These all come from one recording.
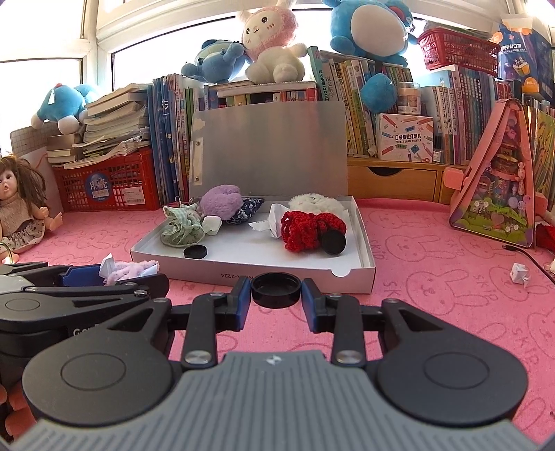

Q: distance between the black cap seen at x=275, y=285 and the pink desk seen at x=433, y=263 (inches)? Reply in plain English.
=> About 10.3 in.
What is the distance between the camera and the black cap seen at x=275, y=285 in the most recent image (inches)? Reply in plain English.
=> Looks like 5.9 in.
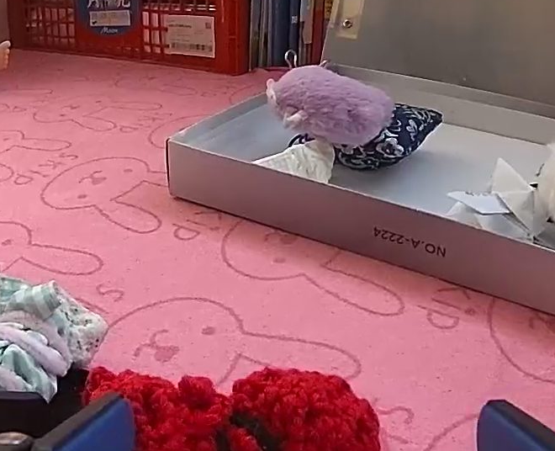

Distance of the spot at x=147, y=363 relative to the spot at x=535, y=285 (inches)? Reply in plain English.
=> It's about 6.8 in.
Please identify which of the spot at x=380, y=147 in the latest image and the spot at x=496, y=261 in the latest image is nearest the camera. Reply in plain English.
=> It looks like the spot at x=496, y=261 in the latest image is nearer.
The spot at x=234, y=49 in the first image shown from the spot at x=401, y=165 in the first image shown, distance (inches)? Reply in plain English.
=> That's roughly 16.6 in.
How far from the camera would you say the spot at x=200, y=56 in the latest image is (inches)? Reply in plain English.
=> Estimated at 24.8 in.
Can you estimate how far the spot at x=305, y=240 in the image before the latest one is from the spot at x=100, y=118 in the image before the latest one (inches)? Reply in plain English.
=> Roughly 21.7 in.
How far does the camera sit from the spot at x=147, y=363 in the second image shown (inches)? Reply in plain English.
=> I'd say 9.5 in.
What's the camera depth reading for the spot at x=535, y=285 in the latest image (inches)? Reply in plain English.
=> It's about 10.4 in away.
